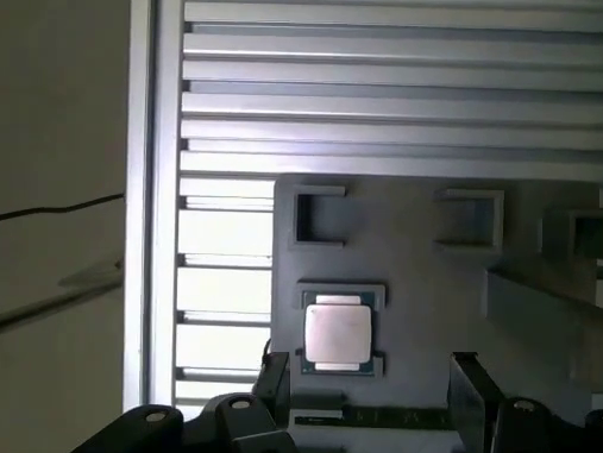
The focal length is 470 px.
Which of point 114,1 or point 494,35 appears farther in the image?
point 114,1

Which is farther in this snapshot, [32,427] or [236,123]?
[32,427]

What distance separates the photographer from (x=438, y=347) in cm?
30.9

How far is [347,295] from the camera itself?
30.2cm

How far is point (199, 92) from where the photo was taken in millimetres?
324

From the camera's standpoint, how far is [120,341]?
3.936ft

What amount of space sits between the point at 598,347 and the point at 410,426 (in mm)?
159

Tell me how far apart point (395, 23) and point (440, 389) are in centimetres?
24.8

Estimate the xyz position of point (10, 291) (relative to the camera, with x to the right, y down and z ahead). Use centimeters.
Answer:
(-72.6, 16.3, 121.8)

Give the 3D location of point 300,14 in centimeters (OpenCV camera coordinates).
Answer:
(-0.1, -14.3, 31.6)

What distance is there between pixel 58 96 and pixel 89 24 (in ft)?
0.64

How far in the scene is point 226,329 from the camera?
328mm

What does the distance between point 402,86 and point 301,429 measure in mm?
241

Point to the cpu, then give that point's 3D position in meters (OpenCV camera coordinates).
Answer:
(335, 333), at (0.022, 0.068, 0.299)

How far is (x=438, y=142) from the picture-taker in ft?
1.02

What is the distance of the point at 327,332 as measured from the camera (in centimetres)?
30.0

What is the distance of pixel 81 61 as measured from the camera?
118.9 cm

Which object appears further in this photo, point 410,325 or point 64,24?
point 64,24
